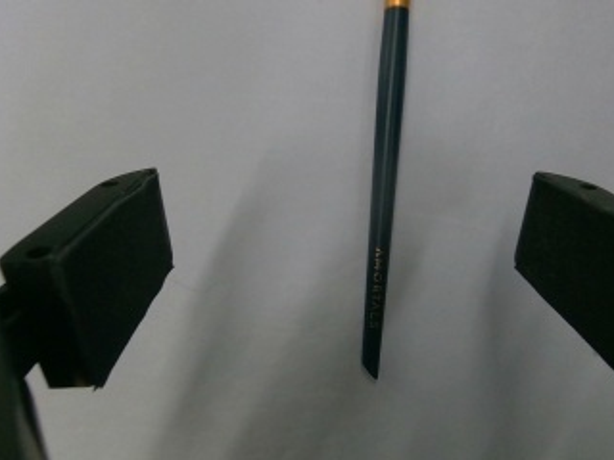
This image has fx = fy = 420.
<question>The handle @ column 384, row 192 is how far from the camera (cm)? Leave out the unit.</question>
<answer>12.6</answer>
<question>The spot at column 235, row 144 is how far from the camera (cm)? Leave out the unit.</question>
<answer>13.3</answer>
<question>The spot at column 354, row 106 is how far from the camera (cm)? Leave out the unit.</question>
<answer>13.0</answer>
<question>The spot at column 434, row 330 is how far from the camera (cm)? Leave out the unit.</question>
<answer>12.6</answer>
